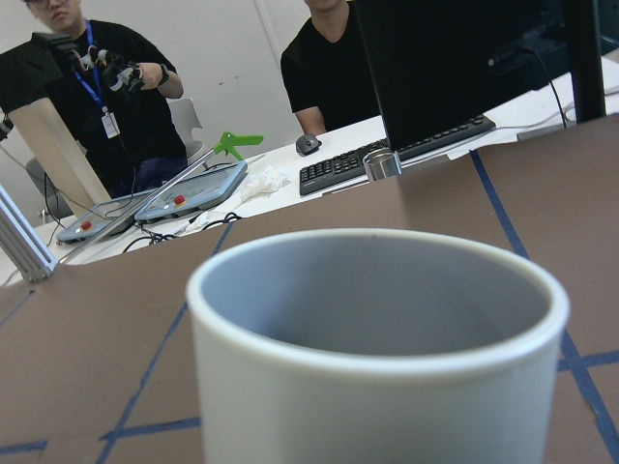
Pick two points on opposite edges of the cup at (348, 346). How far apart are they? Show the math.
True span ~ 8.0 cm
Endpoints: (194, 346), (558, 346)
Span in the image = 558 - 194 = 364 px
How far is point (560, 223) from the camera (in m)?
0.45
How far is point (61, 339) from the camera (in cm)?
62.5
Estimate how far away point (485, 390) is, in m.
0.07
